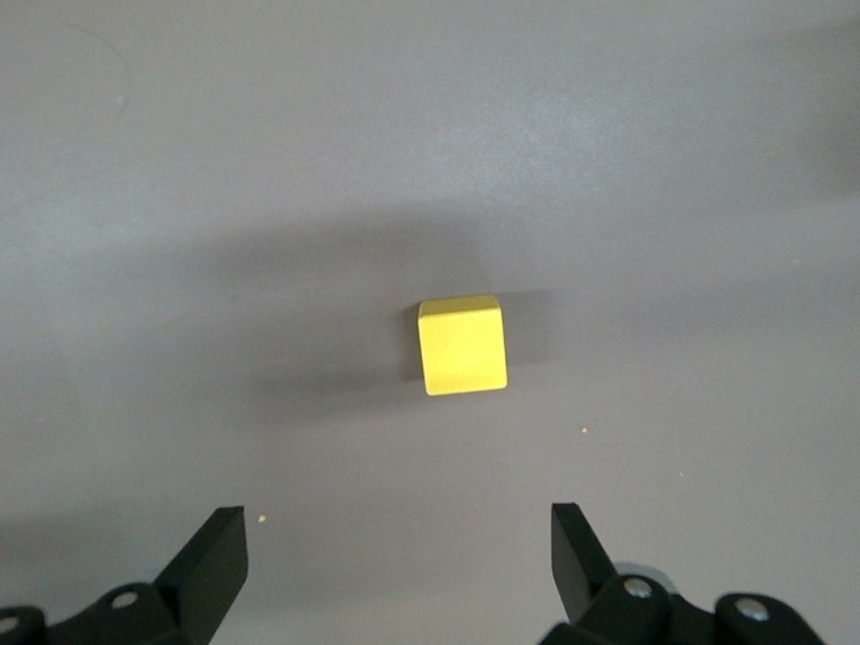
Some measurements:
1. The yellow block: nearer than 100 millimeters to the end effector's fingertips?
nope
